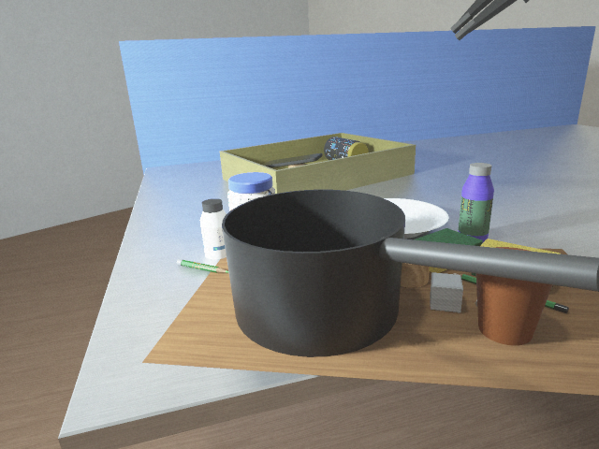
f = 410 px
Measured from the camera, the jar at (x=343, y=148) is 44.1 inches away.
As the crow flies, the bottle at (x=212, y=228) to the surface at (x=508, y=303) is 15.8 inches.
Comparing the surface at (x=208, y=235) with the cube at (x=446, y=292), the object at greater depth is the surface at (x=208, y=235).
